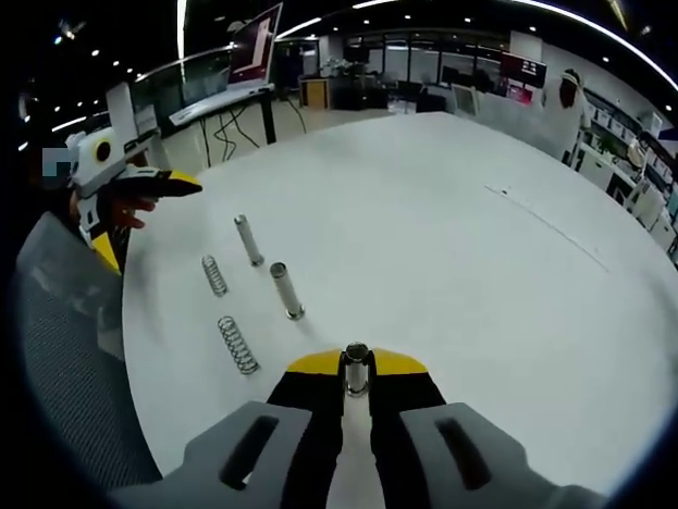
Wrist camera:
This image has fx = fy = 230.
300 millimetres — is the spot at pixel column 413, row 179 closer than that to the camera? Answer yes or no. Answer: No
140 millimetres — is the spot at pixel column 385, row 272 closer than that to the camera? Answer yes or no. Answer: No
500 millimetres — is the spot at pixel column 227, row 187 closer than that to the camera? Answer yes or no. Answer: Yes
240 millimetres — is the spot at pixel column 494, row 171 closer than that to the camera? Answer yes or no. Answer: No
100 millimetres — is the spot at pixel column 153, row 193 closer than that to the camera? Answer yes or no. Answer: No
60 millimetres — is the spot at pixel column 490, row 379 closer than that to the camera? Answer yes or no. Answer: No
